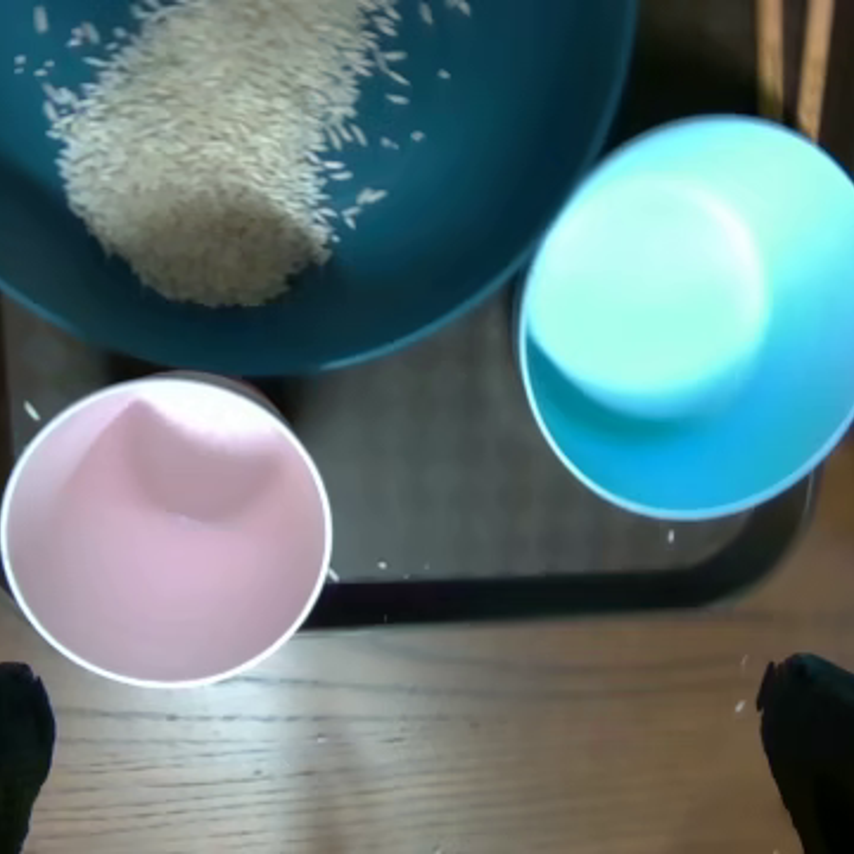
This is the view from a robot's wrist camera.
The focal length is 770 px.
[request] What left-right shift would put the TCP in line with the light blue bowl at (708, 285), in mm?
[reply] Right by 110 mm.
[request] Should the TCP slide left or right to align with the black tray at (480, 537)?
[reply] Right.
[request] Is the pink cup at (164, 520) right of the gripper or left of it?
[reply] Left.
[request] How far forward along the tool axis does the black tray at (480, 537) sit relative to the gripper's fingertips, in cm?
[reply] Approx. 16.8 cm.
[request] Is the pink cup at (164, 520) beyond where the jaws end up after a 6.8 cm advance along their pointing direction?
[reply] Yes.
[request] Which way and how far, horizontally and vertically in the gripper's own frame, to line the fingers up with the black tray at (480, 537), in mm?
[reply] Right by 30 mm, down by 89 mm.
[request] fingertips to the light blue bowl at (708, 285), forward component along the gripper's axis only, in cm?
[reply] Approx. 19.8 cm.
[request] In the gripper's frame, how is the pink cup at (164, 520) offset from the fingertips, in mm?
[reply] Left by 77 mm, down by 68 mm, forward by 145 mm.
